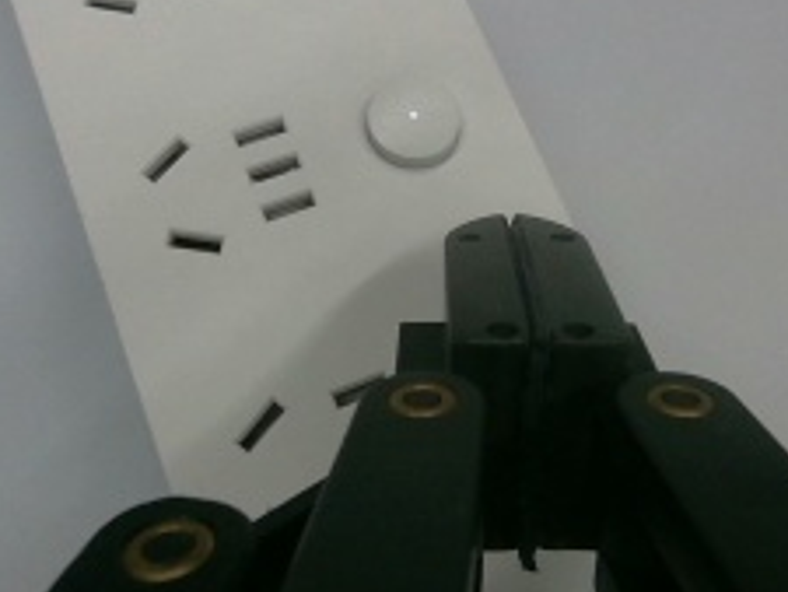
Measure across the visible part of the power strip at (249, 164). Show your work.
Physical size ≈ 6.7 cm
Edge pixels: (86, 218), (503, 82)
Size in the image = √((503 − 86)² + (218 − 82)²) = 439 px
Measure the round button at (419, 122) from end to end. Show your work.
Physical size ≈ 1.4 cm
Edge pixels: (369, 122), (460, 122)
Size in the image = 460 − 369 = 91 px
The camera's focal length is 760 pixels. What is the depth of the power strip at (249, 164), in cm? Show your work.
Distance = focal length × physical size ÷ size in the image = 760 × 6.7 ÷ 439 = 11.6 cm
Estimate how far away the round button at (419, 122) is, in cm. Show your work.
Distance = focal length × physical size ÷ size in the image = 760 × 1.4 ÷ 91 = 11.7 cm
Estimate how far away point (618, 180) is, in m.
0.153
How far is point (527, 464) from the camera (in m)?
0.085
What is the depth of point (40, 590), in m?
0.124
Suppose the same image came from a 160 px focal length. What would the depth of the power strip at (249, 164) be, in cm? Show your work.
Distance = focal length × physical size ÷ size in the image = 160 × 6.7 ÷ 439 = 2.4 cm
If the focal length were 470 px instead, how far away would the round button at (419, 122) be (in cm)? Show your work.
Distance = focal length × physical size ÷ size in the image = 470 × 1.4 ÷ 91 = 7.2 cm
